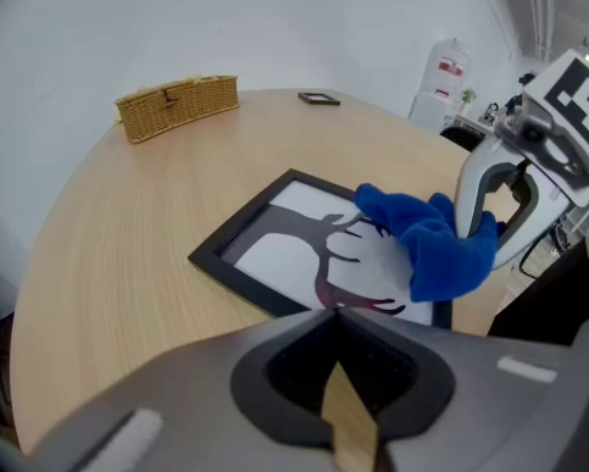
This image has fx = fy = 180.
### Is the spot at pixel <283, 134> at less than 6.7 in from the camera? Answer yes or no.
No

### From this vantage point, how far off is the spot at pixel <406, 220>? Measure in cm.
It's roughly 14.3 cm from the lens.

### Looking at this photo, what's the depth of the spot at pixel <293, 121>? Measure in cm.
Estimated at 42.0 cm.

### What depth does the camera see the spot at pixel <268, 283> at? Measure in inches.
Maybe 5.6 in.

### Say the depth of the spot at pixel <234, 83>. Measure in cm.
45.2 cm from the camera.

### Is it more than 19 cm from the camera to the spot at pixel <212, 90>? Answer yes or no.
Yes

